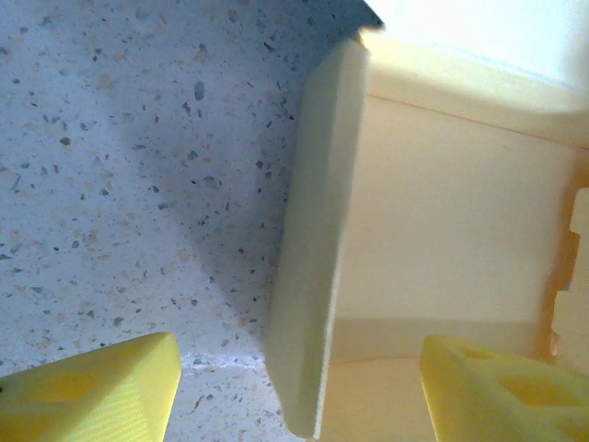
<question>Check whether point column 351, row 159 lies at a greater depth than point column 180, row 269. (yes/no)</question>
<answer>no</answer>
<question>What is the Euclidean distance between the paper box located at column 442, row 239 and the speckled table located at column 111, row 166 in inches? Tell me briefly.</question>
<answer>Straight line: 4.9 inches.</answer>
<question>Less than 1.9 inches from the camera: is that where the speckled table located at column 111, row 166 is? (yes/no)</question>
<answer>no</answer>
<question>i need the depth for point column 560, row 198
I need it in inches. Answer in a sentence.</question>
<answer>Its depth is about 6.4 inches.</answer>
